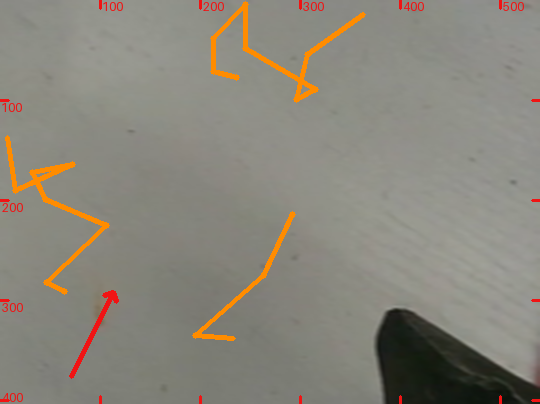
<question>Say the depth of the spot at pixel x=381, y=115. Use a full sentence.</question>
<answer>From where the picture was taken, the spot at pixel x=381, y=115 is about 25.4 centimeters away.</answer>
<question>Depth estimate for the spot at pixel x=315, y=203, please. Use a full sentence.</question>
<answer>The spot at pixel x=315, y=203 appears at a camera distance of 25.0 centimeters.</answer>
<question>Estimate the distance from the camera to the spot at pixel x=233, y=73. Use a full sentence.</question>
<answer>Along the camera's viewing axis, the spot at pixel x=233, y=73 is 26.4 centimeters out.</answer>
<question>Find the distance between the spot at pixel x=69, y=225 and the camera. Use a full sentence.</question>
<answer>From the lens, the spot at pixel x=69, y=225 is about 26.0 centimeters away.</answer>
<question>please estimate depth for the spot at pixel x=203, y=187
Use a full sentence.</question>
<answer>The scene depth at the spot at pixel x=203, y=187 is 25.7 centimeters.</answer>
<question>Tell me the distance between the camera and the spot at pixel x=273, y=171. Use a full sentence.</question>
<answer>The photo places the spot at pixel x=273, y=171 at a depth of 25.4 centimeters.</answer>
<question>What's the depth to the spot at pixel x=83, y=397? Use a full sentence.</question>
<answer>Measured from the camera, the spot at pixel x=83, y=397 is 24.6 centimeters away.</answer>
